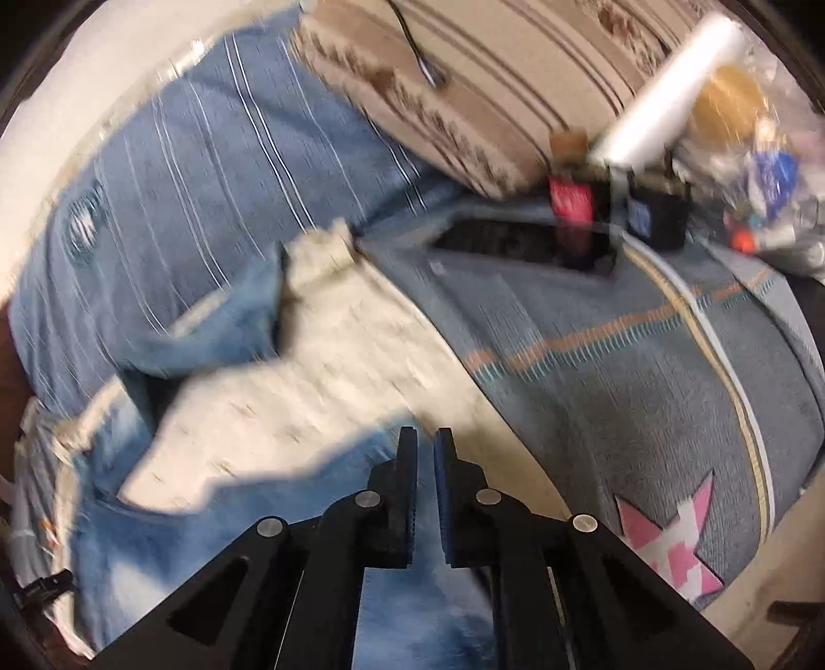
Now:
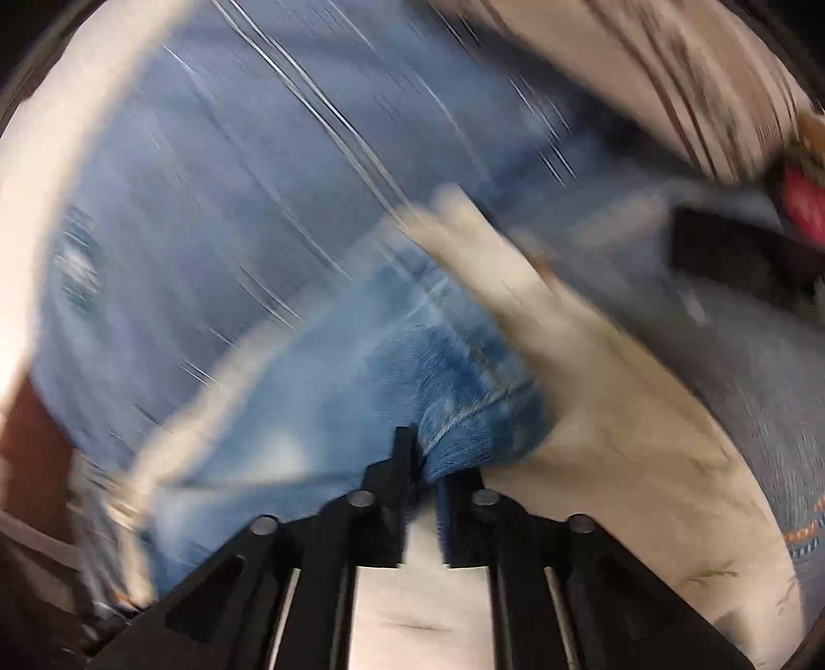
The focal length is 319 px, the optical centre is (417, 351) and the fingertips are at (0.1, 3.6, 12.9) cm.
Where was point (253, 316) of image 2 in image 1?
[206, 287]
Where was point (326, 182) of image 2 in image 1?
[265, 201]
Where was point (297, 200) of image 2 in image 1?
[246, 210]
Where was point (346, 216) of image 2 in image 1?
[273, 225]
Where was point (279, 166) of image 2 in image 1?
[240, 185]
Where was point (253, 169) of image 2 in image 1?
[224, 183]
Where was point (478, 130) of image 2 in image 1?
[361, 180]
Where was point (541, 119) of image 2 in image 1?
[402, 174]
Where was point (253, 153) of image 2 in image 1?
[226, 172]
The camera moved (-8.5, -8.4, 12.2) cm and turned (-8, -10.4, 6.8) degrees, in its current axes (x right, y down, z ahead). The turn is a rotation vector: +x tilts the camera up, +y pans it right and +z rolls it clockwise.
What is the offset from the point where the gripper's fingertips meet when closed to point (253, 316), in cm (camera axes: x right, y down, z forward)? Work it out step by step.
Same point in image 1: (206, 287)
Lens distortion: too large to triangulate
Depth ≈ 30.5 cm
Right of the camera ≈ -17.4 cm
Down from the camera ≈ -3.7 cm
Offset = (right, down, depth) - fingertips = (-17.4, -3.7, 30.5) - (0.1, 3.6, 12.9) = (-17.5, -7.3, 17.6) cm
Between the fingers? no
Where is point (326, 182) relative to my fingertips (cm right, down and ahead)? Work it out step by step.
Same point in image 1: (265, 201)
Lens distortion: too large to triangulate
Depth ≈ 23.4 cm
Right of the camera ≈ -7.7 cm
Down from the camera ≈ -14.3 cm
Offset = (right, down, depth) - fingertips = (-7.7, -14.3, 23.4) - (0.1, 3.6, 12.9) = (-7.8, -17.9, 10.5) cm
Between the fingers? no
